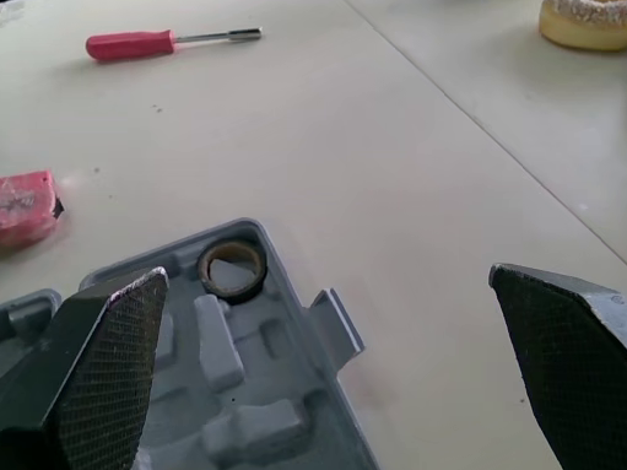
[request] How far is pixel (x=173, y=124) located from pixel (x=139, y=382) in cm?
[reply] 36.0
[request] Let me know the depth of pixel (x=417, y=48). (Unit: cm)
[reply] 45.1
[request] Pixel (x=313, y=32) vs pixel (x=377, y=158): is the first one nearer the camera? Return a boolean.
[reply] False
